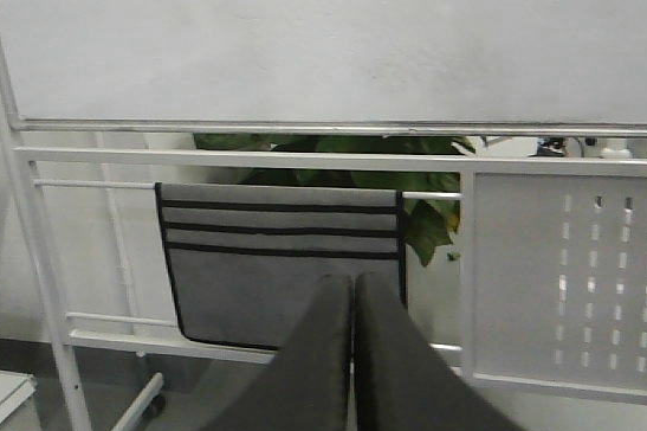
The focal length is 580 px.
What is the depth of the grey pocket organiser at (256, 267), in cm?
99.7
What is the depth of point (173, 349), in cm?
106.4
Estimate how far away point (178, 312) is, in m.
1.032
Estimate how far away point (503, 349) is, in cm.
89.6
